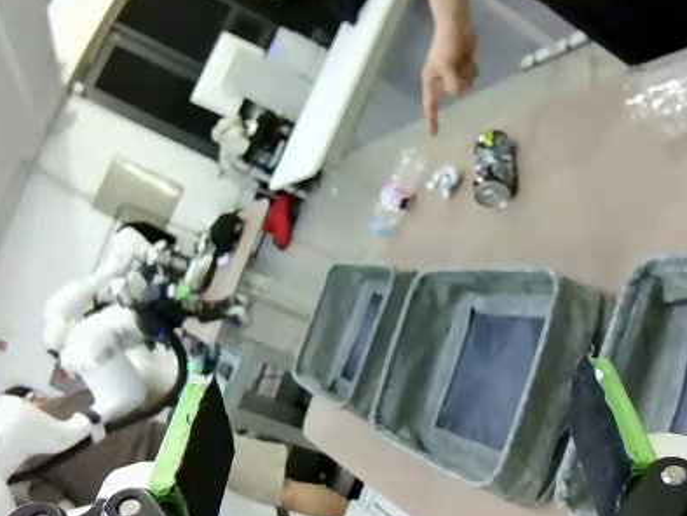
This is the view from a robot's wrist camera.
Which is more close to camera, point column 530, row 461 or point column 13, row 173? point column 530, row 461
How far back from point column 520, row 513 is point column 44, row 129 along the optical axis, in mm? roughly 5222 millimeters
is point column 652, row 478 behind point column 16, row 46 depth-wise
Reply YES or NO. NO
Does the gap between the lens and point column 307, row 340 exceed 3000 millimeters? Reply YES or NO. NO
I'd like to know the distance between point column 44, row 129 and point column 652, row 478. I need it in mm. roughly 6607 millimeters
